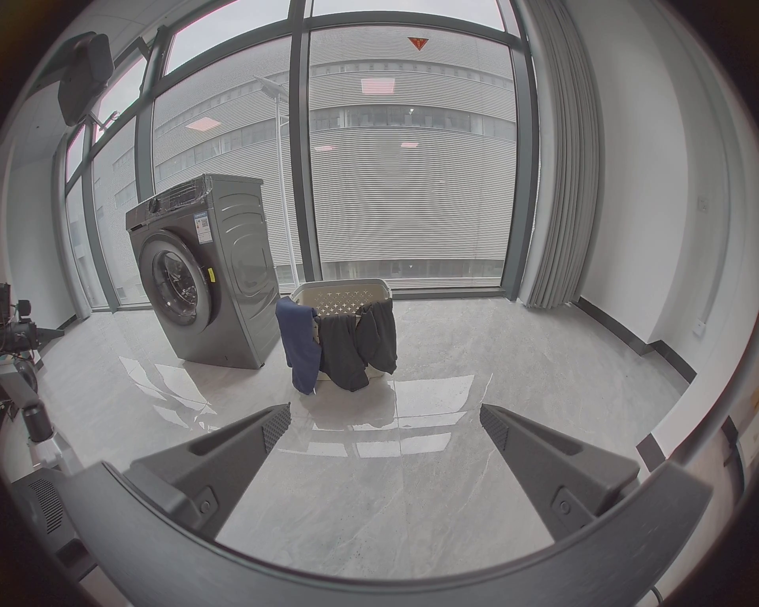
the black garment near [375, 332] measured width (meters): 0.136
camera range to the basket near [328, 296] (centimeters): 88.6
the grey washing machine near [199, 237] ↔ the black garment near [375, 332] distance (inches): 27.6
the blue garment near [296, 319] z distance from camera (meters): 0.621
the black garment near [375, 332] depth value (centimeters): 63.6
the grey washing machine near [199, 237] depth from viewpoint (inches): 21.9
